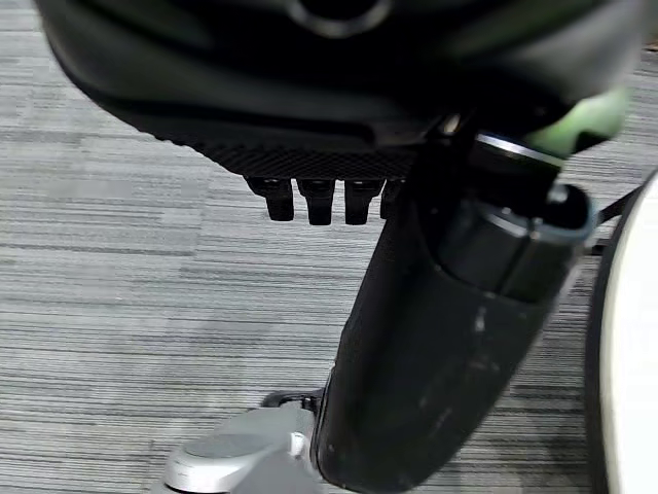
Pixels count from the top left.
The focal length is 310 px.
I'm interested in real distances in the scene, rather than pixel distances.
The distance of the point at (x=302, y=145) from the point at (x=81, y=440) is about 29.5 in.
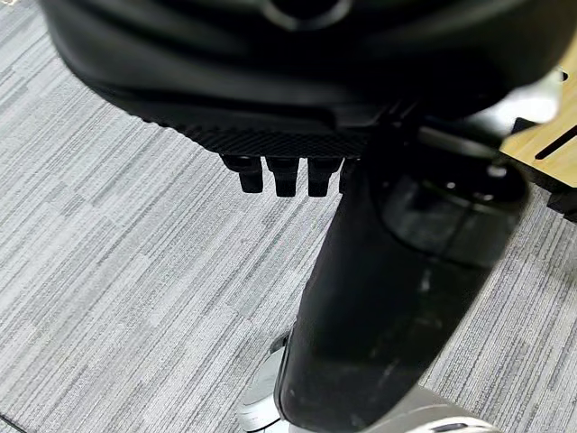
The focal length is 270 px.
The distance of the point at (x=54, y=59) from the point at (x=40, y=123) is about 11.0 in.
